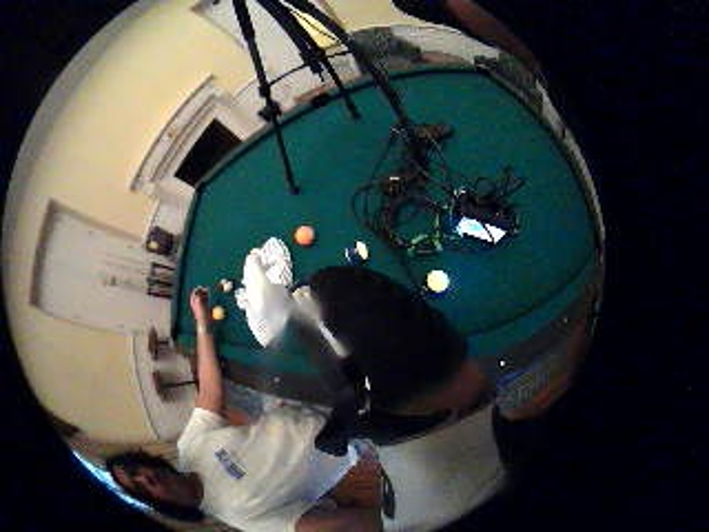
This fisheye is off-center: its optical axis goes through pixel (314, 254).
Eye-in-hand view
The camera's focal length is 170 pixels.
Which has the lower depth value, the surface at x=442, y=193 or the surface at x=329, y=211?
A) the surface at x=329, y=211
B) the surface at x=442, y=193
B
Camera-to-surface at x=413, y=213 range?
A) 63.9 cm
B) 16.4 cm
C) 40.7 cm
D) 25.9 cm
C
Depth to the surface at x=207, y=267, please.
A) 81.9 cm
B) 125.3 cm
A
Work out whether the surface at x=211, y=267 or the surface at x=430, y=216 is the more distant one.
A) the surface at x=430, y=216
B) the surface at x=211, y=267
B
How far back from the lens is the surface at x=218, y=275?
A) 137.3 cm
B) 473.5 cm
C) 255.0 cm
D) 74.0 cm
D
